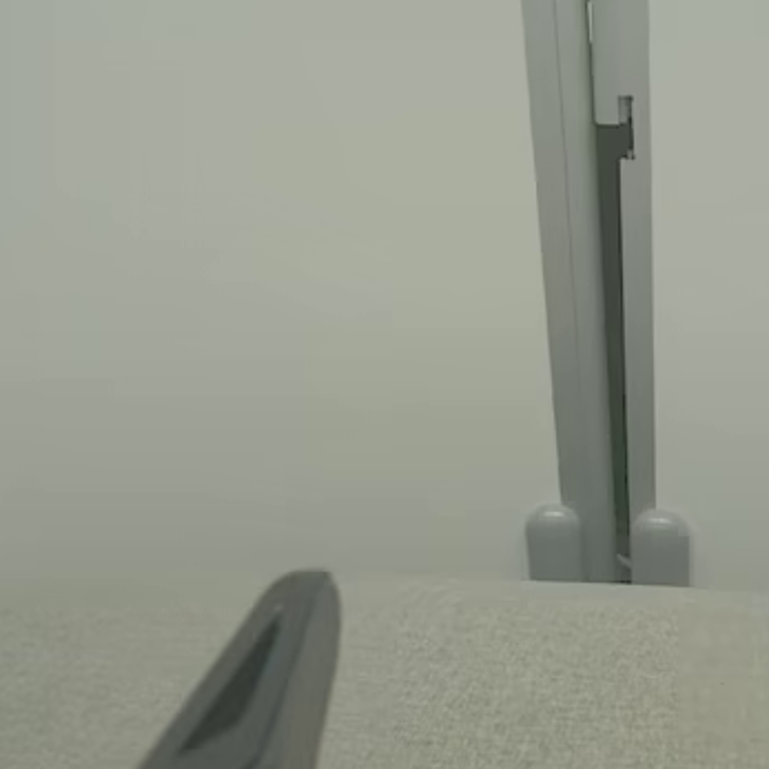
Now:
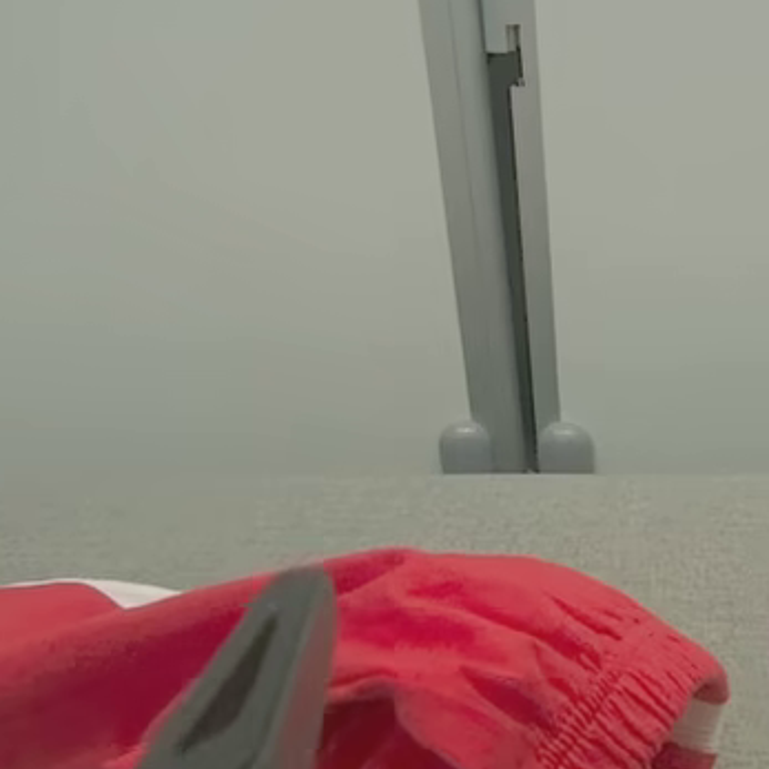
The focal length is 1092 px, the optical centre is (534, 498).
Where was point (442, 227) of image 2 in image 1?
[539, 303]
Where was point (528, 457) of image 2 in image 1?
[618, 545]
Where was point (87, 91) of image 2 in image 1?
[182, 156]
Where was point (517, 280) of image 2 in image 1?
[615, 360]
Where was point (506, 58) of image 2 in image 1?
[616, 130]
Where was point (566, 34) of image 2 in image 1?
[680, 107]
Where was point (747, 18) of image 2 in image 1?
out of view
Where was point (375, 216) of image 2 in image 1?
[470, 290]
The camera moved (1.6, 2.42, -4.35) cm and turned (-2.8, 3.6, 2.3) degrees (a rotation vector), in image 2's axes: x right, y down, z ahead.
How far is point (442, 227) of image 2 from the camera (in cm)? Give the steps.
Match in image 1: (539, 303)
Lens distortion: small
Corrected for the turn = (539, 303) rotated by (2.8, -3.6, -2.3) degrees = (461, 248)
Disparity in y = 248 - 227 = 21 px
Pixels from centre = 248 - 498 = -250 px
Depth = (focal length × move down - pixels from centre × move ahead) / disparity = (1092 × 2.42 - (-250) × (-4.35)) / 21 = (2642.64 - 1087.5) / 21 = 1555.14 / 21 = 74.1 cm
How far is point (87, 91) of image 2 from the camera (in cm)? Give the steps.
Match in image 1: (182, 156)
Lens distortion: small
Corrected for the turn = (182, 156) rotated by (2.8, -3.6, -2.3) degrees = (83, 104)
Disparity in y = 104 - 91 = 13 px
Pixels from centre = 104 - 498 = -394 px
Depth = (focal length × move down - pixels from centre × move ahead) / disparity = (1092 × 2.42 - (-394) × (-4.35)) / 13 = (2642.64 - 1713.9) / 13 = 928.74 / 13 = 71.4 cm
